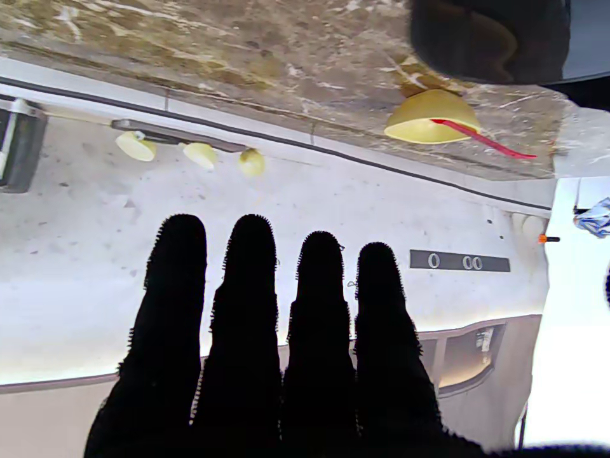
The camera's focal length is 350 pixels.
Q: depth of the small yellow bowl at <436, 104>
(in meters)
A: Its depth is about 0.357 meters.
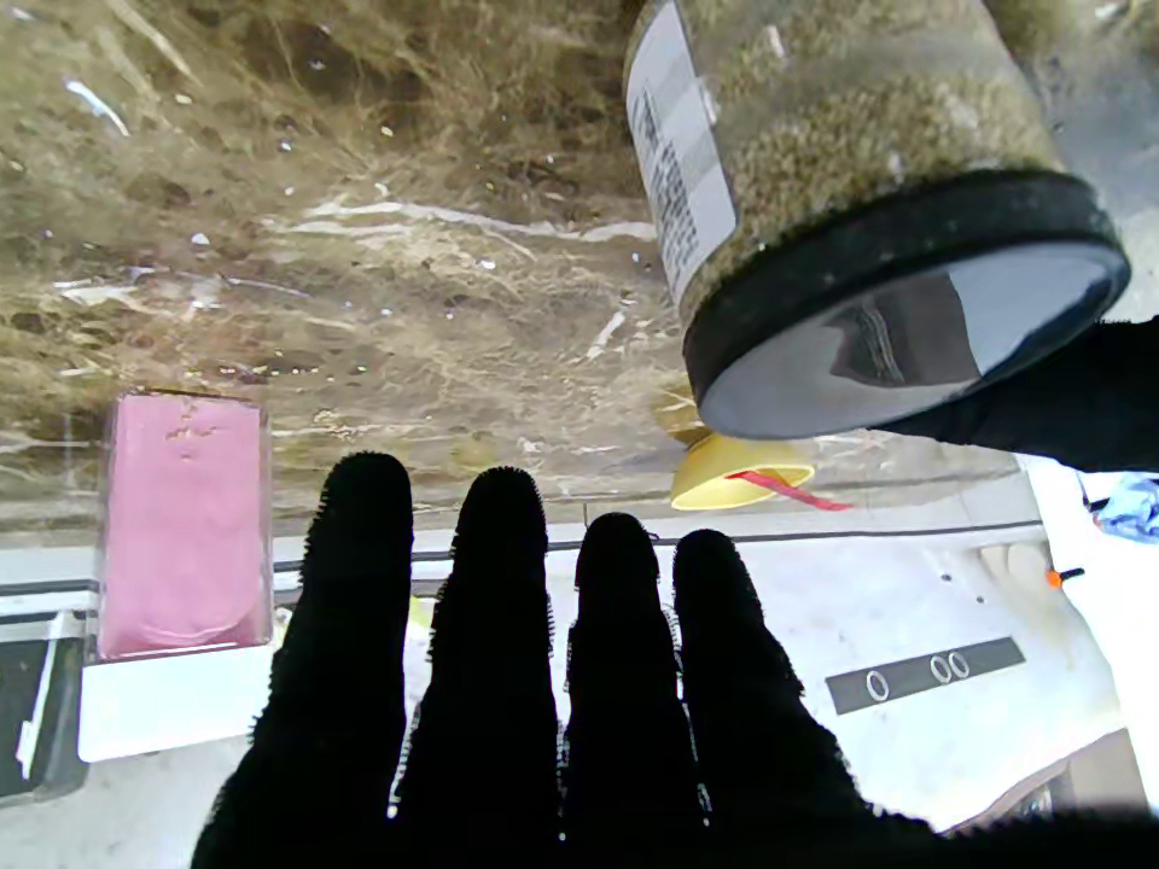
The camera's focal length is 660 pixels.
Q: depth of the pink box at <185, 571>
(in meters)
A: Its depth is about 0.249 meters.
